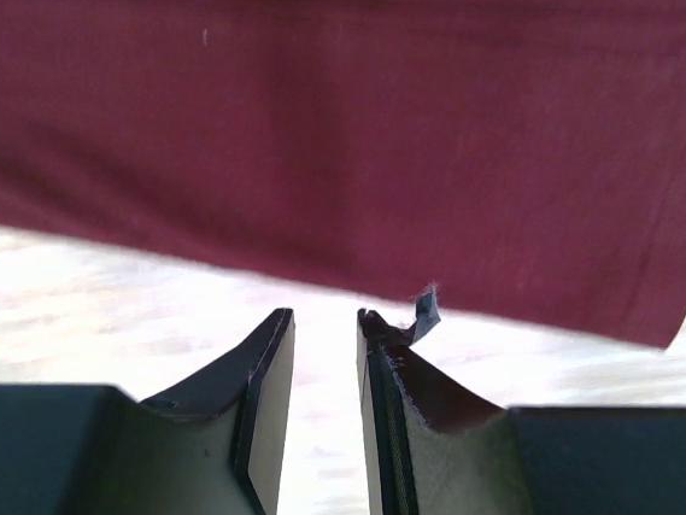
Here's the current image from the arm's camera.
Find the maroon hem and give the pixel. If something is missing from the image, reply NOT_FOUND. (330,121)
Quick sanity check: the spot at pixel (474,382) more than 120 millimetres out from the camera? yes
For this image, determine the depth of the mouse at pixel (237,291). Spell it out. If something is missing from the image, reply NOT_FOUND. NOT_FOUND
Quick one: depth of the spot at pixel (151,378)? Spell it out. two hundred forty-four millimetres
